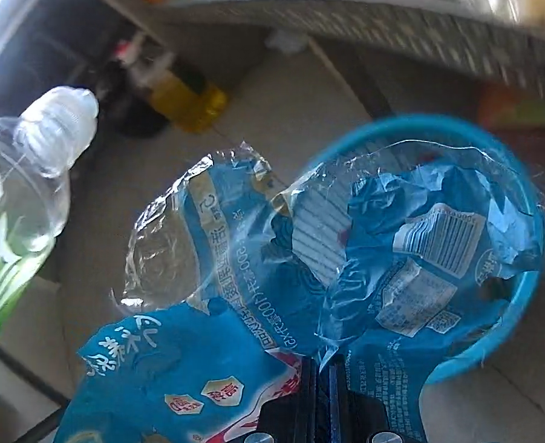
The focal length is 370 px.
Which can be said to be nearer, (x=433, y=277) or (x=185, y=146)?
(x=433, y=277)

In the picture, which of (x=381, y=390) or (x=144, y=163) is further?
(x=144, y=163)

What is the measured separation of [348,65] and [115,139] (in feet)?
4.50

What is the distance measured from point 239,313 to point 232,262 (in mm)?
18

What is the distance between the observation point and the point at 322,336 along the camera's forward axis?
11.6 cm

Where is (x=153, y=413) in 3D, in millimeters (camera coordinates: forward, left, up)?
(110, 43, -63)

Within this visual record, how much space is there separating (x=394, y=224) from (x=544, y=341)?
40.0 centimetres

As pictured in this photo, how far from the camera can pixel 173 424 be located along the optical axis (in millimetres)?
109

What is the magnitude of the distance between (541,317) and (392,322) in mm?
400

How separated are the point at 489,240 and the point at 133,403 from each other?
13.6 cm

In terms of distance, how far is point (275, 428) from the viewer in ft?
0.26

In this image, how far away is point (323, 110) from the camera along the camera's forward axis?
81.9 cm

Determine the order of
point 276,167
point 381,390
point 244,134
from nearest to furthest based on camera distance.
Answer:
point 381,390 → point 276,167 → point 244,134

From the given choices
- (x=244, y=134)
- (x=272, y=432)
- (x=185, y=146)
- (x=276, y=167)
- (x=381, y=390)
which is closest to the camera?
(x=272, y=432)

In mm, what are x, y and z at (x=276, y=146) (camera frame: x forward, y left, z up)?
(861, -7, 177)

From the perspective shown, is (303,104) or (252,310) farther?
(303,104)

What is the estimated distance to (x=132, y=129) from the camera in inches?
50.05

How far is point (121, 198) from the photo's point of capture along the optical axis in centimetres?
126.4

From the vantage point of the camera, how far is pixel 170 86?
1.01m

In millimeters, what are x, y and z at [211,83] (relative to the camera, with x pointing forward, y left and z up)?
(1064, 193, 418)

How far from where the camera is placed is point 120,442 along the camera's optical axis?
0.10m

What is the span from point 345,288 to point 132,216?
3.731 ft

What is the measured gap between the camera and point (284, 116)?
898mm
